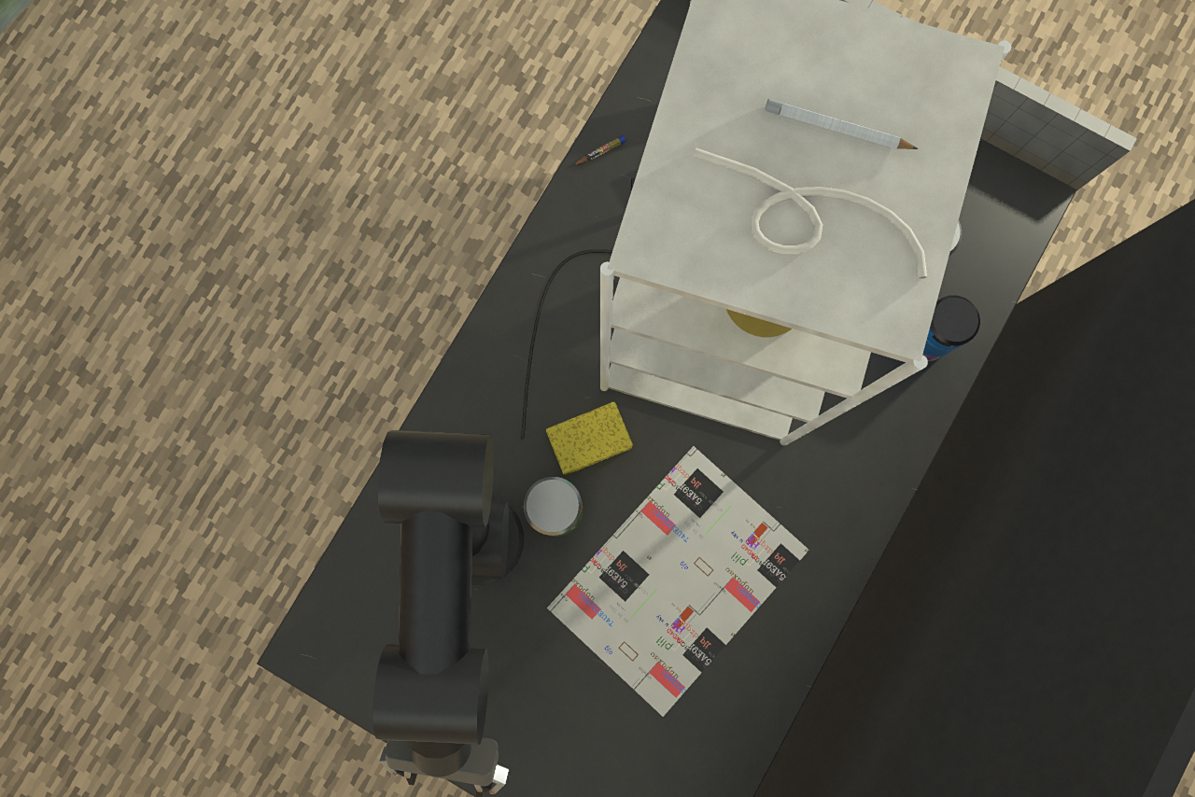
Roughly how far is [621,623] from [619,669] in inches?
2.36

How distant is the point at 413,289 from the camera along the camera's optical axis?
243.2cm

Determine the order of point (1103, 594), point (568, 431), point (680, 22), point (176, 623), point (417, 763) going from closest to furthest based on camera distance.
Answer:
point (1103, 594) → point (417, 763) → point (568, 431) → point (680, 22) → point (176, 623)

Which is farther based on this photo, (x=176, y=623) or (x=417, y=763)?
(x=176, y=623)

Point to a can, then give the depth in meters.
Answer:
(950, 326), 1.323 meters

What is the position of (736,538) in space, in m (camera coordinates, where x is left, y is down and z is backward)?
(-0.188, 0.191, -1.406)

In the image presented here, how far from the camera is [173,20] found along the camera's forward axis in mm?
2532

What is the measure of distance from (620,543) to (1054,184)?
0.803 metres

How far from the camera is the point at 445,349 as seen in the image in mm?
2412

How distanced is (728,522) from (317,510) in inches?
49.41

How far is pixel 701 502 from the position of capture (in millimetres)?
1413

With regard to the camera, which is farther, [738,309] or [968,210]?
[968,210]

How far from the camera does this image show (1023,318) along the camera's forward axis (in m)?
1.851

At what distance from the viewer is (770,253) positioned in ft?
2.726

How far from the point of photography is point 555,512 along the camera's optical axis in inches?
51.28

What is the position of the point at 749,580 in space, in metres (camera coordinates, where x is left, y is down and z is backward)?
(-0.205, 0.247, -1.398)

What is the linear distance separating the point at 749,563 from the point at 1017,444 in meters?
0.450

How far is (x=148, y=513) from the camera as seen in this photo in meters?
2.358
